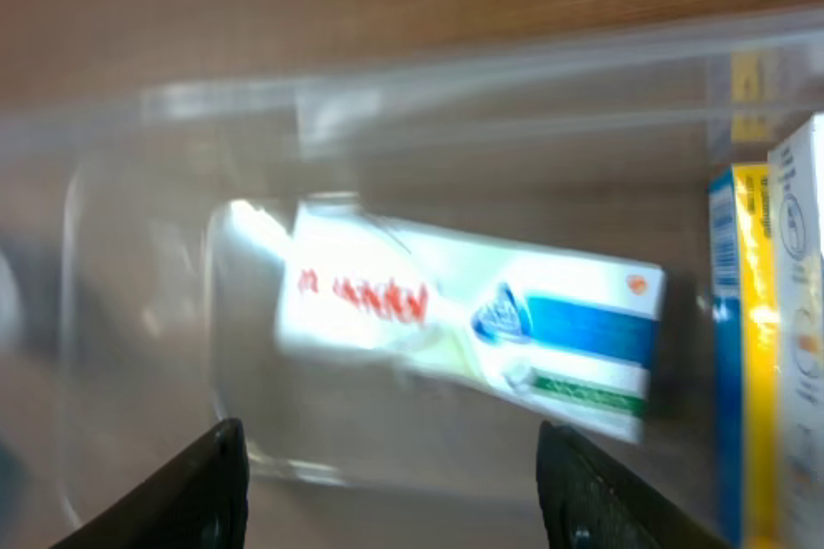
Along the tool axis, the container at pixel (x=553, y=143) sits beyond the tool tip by twelve centimetres.
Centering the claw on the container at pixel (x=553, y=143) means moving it five centimetres to the right and two centimetres up.
